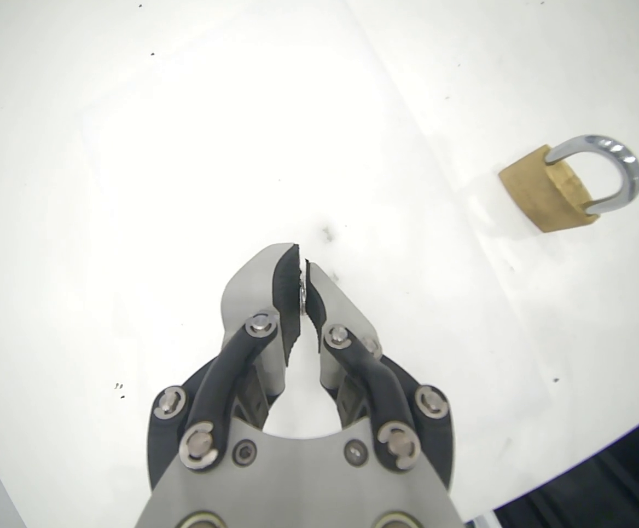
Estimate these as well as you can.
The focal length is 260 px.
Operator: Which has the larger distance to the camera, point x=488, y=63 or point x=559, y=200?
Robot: Point x=488, y=63.
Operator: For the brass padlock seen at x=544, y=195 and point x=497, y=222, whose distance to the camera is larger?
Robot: Point x=497, y=222.
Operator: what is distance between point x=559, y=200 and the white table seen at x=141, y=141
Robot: About 25.1 centimetres.
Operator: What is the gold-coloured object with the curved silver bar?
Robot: A padlock
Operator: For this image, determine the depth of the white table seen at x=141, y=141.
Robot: About 17.2 centimetres.
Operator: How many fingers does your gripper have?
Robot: My gripper has two fingers.
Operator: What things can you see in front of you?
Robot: I can see a padlock on a white surface, my gripper's fingers holding something thin and shiny, and something dark in the bottom right corner.
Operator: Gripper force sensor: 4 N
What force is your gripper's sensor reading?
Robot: 4 N
